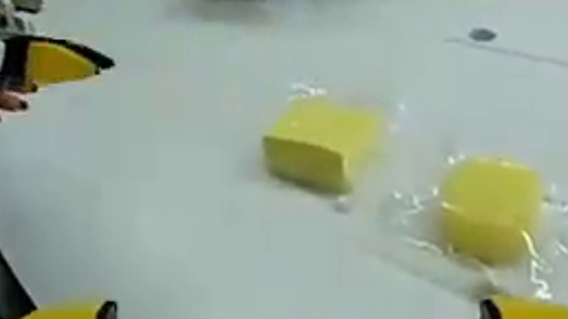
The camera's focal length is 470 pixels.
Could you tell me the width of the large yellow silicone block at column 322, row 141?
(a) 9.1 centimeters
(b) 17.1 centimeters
(a)
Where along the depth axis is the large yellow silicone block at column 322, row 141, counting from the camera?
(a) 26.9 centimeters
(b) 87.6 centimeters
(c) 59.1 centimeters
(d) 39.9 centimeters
(d)
